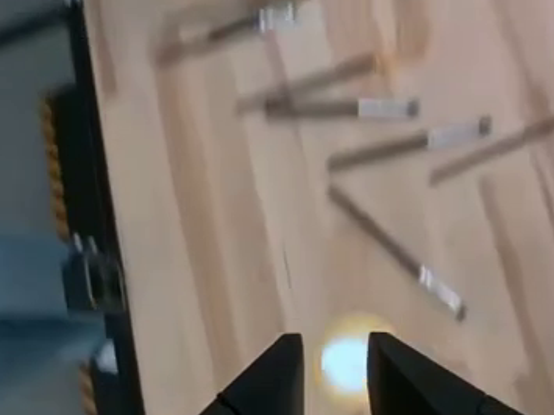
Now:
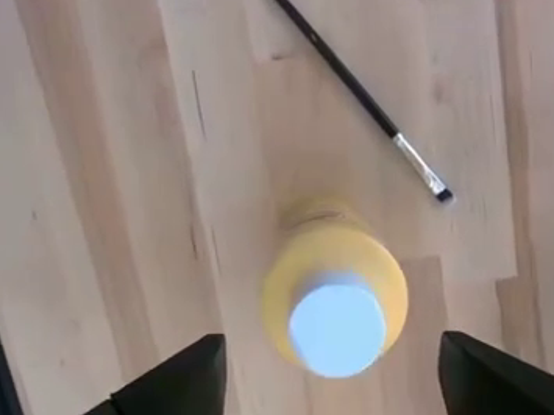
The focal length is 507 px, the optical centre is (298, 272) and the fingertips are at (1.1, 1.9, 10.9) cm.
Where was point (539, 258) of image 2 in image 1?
[547, 358]
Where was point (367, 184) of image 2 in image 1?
[403, 311]
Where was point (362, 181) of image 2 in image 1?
[400, 309]
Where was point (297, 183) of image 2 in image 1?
[354, 313]
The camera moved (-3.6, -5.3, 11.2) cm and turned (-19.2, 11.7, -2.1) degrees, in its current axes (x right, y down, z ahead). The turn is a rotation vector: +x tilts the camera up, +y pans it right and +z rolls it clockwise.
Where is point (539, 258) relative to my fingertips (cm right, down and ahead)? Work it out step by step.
Match in image 1: (547, 358)
Lens distortion: small
With the camera's turn undone = (547, 358) rotated by (19.2, -11.7, 2.1) degrees = (428, 193)
Parallax in x = 428 - 539 = -111 px
Pixels from centre = 428 - 298 = 130 px
Depth = (focal length · move right - pixels from centre · move ahead) / parallax = (507 · (-3.6) - 130 · 11.2) / (-111) = (-1825.2 - 1456) / (-111) = -3281.2 / (-111) = 29.6 cm
Right of the camera = (x - centre x) · depth / focal length = (539 - 298) · 29.6 / 507 = 14.1 cm
Down from the camera = (y - centre y) · depth / focal length = (258 - 272) · 29.6 / 507 = -0.8 cm
From the fingertips = (right, down, depth) - fingertips = (14.1, -0.8, 29.6) - (1.1, 1.9, 10.9) = (13.0, -2.7, 18.7) cm
Between the fingers? no
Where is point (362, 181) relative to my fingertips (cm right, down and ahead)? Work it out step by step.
Match in image 1: (400, 309)
Lens distortion: small
With the camera's turn undone = (400, 309) rotated by (19.2, -11.7, 2.1) degrees = (297, 138)
Parallax in x = 297 - 362 = -65 px
Pixels from centre = 297 - 298 = -1 px
Depth = (focal length · move right - pixels from centre · move ahead) / parallax = (507 · (-3.6) - (-1) · 11.2) / (-65) = (-1825.2 - (-11.2)) / (-65) = -1814 / (-65) = 27.9 cm
Right of the camera = (x - centre x) · depth / focal length = (362 - 298) · 27.9 / 507 = 3.5 cm
Down from the camera = (y - centre y) · depth / focal length = (181 - 272) · 27.9 / 507 = -5.0 cm
From the fingertips = (right, down, depth) - fingertips = (3.5, -5.0, 27.9) - (1.1, 1.9, 10.9) = (2.4, -6.9, 17.0) cm
Between the fingers? no
